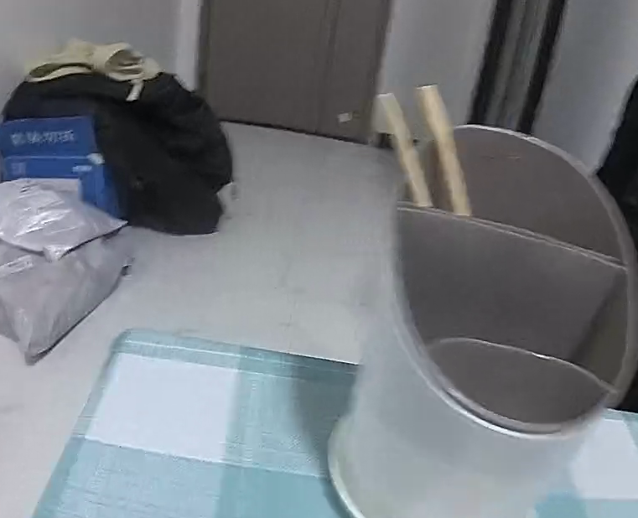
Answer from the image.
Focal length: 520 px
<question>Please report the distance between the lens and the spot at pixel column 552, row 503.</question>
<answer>Roughly 25.8 cm.</answer>
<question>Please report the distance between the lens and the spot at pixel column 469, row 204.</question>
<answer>Roughly 22.8 cm.</answer>
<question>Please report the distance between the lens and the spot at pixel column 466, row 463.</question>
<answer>Roughly 17.5 cm.</answer>
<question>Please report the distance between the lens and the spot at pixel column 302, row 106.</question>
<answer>Roughly 243.7 cm.</answer>
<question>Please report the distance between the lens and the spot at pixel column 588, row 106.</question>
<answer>Roughly 89.3 cm.</answer>
